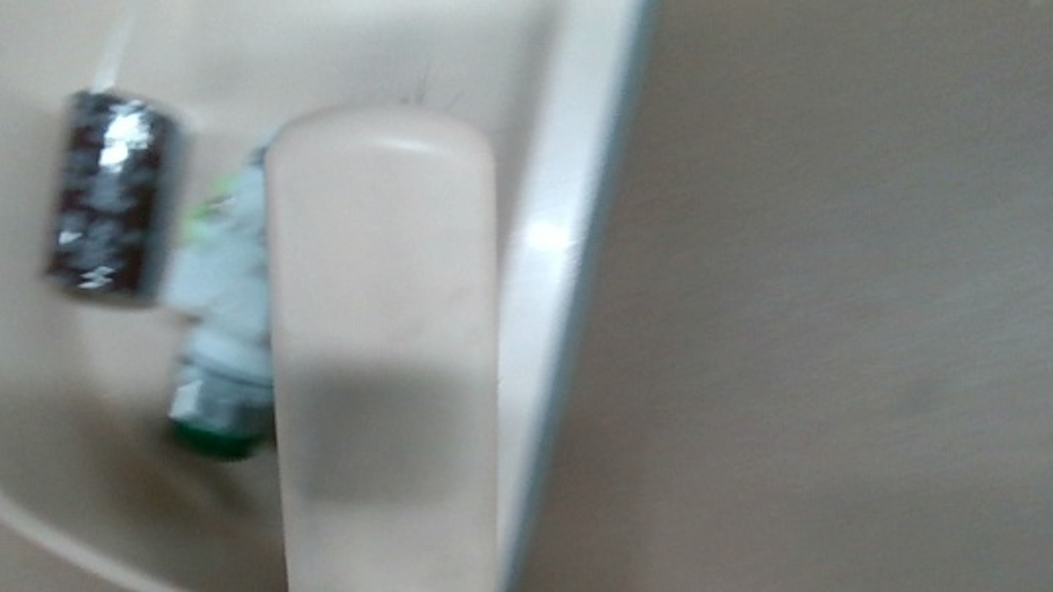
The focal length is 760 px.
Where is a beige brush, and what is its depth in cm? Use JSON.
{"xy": [383, 428], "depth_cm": 12.3}
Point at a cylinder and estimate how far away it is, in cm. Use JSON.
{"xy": [116, 198], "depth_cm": 21.8}
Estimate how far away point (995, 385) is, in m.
0.174
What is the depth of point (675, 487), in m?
0.193
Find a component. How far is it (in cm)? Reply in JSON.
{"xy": [218, 342], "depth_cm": 22.0}
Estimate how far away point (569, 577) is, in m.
0.200
